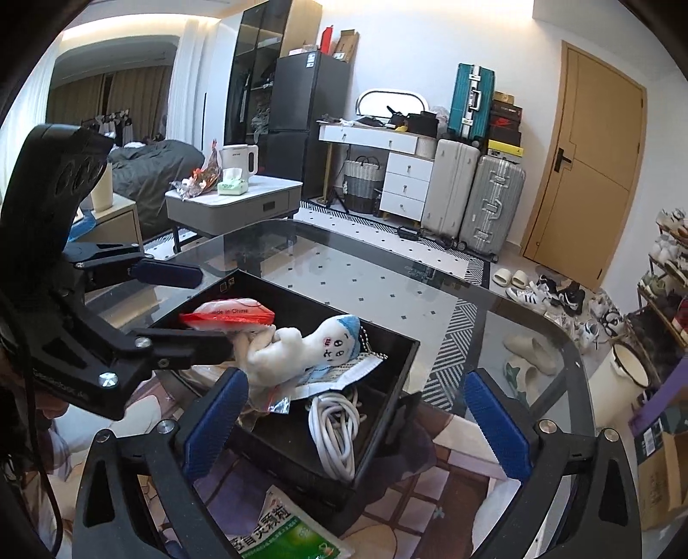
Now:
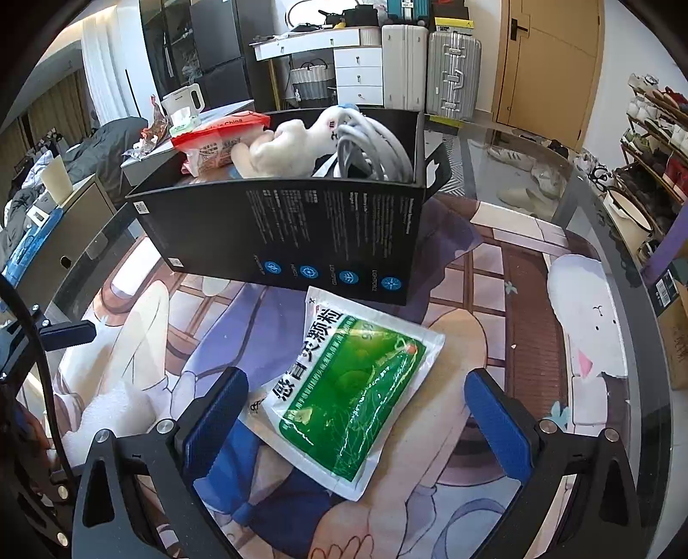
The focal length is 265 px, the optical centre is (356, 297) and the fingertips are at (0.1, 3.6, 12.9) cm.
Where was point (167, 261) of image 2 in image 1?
[164, 388]
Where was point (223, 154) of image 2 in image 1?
[226, 336]
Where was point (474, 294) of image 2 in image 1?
[403, 515]
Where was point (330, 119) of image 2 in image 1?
[327, 336]
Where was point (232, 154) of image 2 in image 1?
[233, 341]
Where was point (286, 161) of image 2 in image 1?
[276, 373]
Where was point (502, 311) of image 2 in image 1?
[421, 532]
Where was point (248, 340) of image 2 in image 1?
[216, 494]
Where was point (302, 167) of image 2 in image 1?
[290, 377]
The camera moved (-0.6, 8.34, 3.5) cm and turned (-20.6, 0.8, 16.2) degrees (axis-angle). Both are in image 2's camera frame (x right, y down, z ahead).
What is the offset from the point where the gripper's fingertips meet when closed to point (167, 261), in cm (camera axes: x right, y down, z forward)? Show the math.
Same point in image 1: (164, 388)
Lens distortion: too large to triangulate
Depth ≈ 15.8 cm
Right of the camera ≈ -14.1 cm
Down from the camera ≈ -2.7 cm
Offset = (right, down, depth) - fingertips = (-14.1, -2.7, 15.8) - (0.1, 3.6, 12.9) = (-14.2, -6.3, 2.9) cm
Between the fingers? no
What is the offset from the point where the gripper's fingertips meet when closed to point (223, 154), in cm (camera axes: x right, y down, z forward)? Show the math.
Same point in image 1: (226, 336)
Lens distortion: too large to triangulate
Depth ≈ 13.6 cm
Right of the camera ≈ -8.6 cm
Down from the camera ≈ -9.3 cm
Offset = (right, down, depth) - fingertips = (-8.6, -9.3, 13.6) - (0.1, 3.6, 12.9) = (-8.7, -12.9, 0.7) cm
Between the fingers? no
